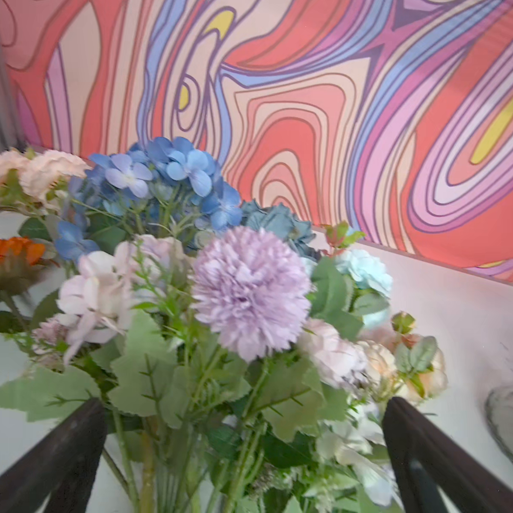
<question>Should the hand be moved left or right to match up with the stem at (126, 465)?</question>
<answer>Left.</answer>
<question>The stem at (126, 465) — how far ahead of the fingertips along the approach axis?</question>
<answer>Approx. 6.8cm.</answer>
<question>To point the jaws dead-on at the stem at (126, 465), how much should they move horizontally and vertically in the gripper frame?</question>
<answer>Left: 8.9cm / down: 14.8cm.</answer>
